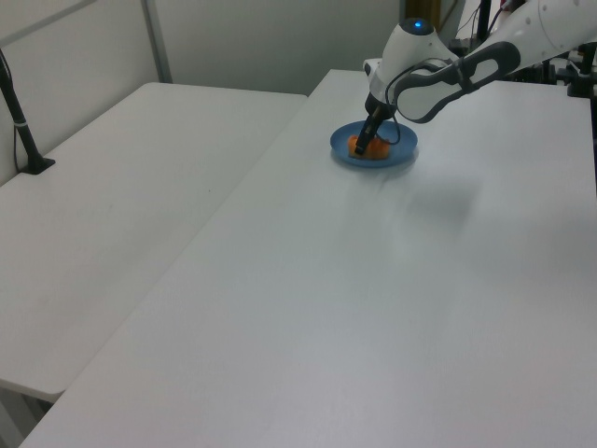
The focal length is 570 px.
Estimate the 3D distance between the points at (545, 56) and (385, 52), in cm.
32.6
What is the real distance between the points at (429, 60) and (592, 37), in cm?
31.1
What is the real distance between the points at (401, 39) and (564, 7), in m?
0.316
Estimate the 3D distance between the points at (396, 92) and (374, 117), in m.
0.174
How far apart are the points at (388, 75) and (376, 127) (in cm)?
16.2
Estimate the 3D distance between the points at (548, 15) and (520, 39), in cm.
5.7
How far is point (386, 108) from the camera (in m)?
1.289
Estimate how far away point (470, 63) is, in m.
1.029
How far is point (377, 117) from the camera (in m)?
1.313
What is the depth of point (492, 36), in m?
1.020
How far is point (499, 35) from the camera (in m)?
1.003
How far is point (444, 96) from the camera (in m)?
1.086
